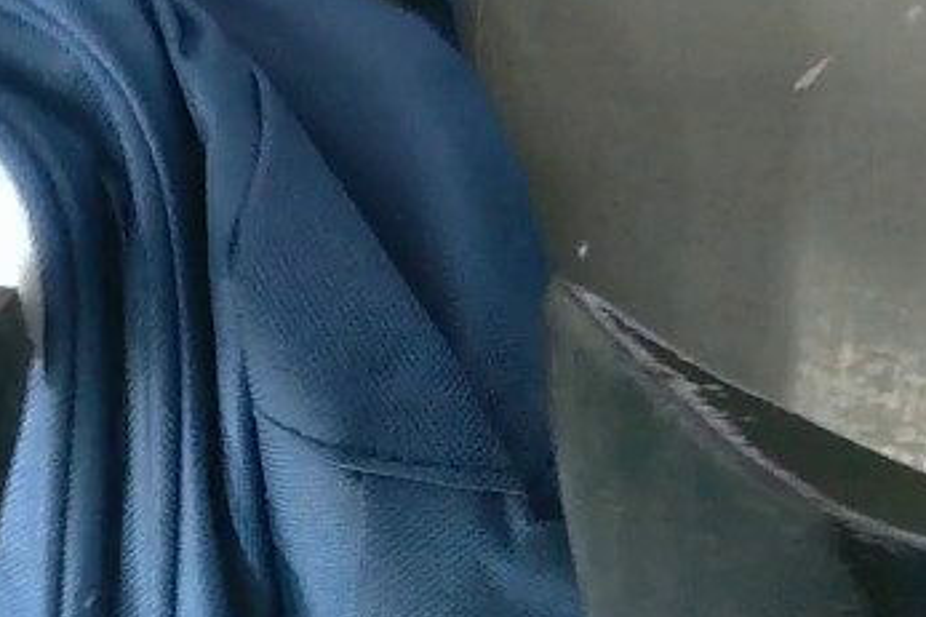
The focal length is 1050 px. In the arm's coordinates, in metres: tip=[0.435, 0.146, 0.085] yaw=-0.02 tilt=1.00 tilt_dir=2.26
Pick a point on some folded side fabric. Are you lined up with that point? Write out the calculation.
Folded side fabric: at (369, 399)
Going straight down, the gripper lands at: (288, 305)
Offset right in the picture: about 0.017 m
Offset up in the picture: about -0.008 m
Picture right, in the arm's axes = (cos(yaw), sin(yaw)) = (cos(-0.02), sin(-0.02)) = (1.000, -0.020)
Picture up, in the arm's axes = (-sin(yaw), cos(yaw)) = (0.020, 1.000)
Move = offset right * picture right + offset up * picture up = 0.017 * (1.000, -0.020) + (-0.008) * (0.020, 1.000) = (0.017, -0.008) m
New position = tip + move = (0.435, 0.146) + (0.017, -0.008) = (0.452, 0.138) m
Length of the move = sqrt(0.017^2 + (-0.008)^2) = 0.019 m
Lined up (within 0.02 m)? 0.019 < 0.02, so yes
